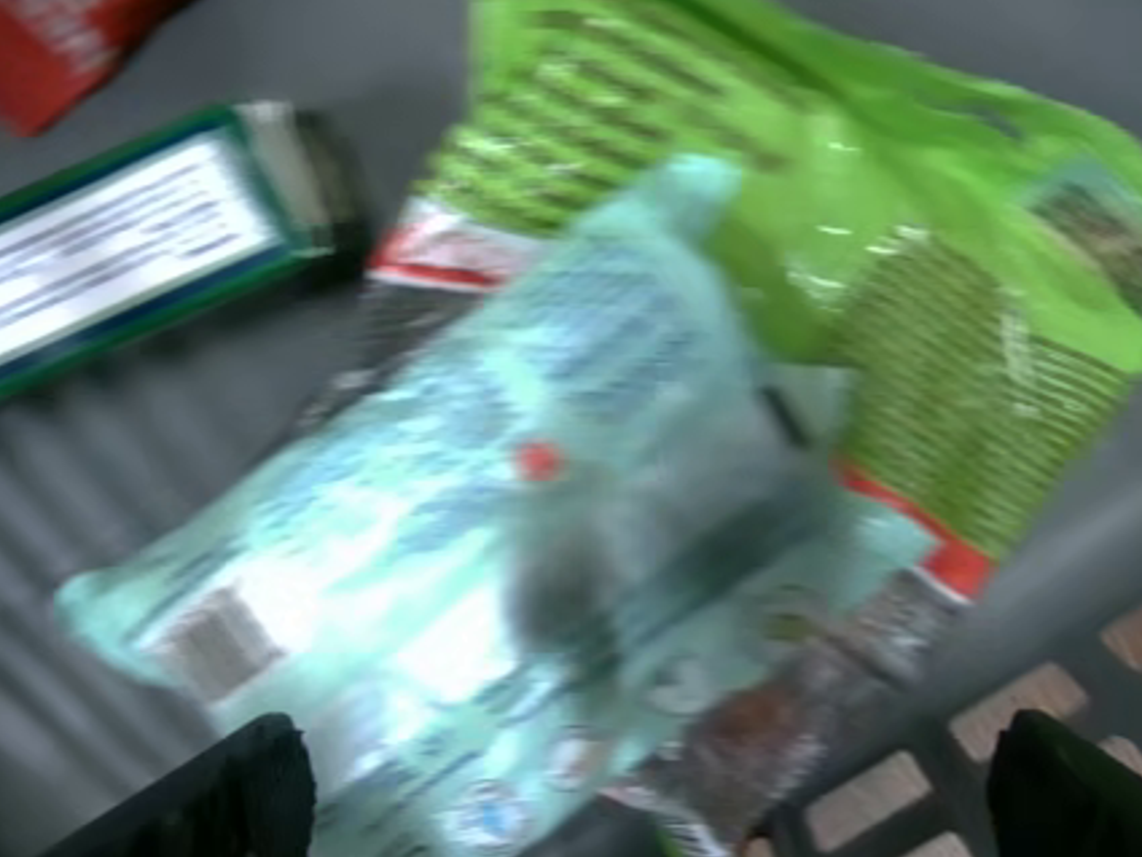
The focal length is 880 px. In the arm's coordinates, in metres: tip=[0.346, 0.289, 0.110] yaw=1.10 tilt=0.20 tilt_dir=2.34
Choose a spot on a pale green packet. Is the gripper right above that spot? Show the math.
Pale green packet: at (552, 544)
Going straight down, the gripper lands at: (634, 613)
Error right in the image ≈ -0.011 m
Error up in the image ≈ 0.011 m
Image right, in the arm's axes = (cos(yaw), sin(yaw)) = (cos(1.10), sin(1.10)) = (0.454, 0.891)
Image up, in the arm's axes = (-sin(yaw), cos(yaw)) = (-0.891, 0.454)
Move = error right × image right + error up × image up = -0.011 × (0.454, 0.891) + 0.011 × (-0.891, 0.454) = (-0.015, -0.005) m
Goal = tip + move = (0.346, 0.289) + (-0.015, -0.005) = (0.331, 0.284) m
Length of the move = √((-0.015)² + (-0.005)²) = 0.016 m
Lined up (within 0.02 m)? 0.016 < 0.02, so yes
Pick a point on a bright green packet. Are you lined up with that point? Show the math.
Bright green packet: at (963, 245)
Going straight down, the gripper lands at: (634, 613)
Error right in the image ≈ 0.054 m
Error up in the image ≈ 0.053 m
Image right, in the arm's axes = (cos(yaw), sin(yaw)) = (cos(1.10), sin(1.10)) = (0.454, 0.891)
Image up, in the arm's axes = (-sin(yaw), cos(yaw)) = (-0.891, 0.454)
Move = error right × image right + error up × image up = 0.054 × (0.454, 0.891) + 0.053 × (-0.891, 0.454) = (-0.023, 0.072) m
Goal = tip + move = (0.346, 0.289) + (-0.023, 0.072) = (0.323, 0.361) m
Length of the move = √((-0.023)² + 0.072²) = 0.076 m
Lined up (within 0.02 m)? 0.076 ≥ 0.02, so no
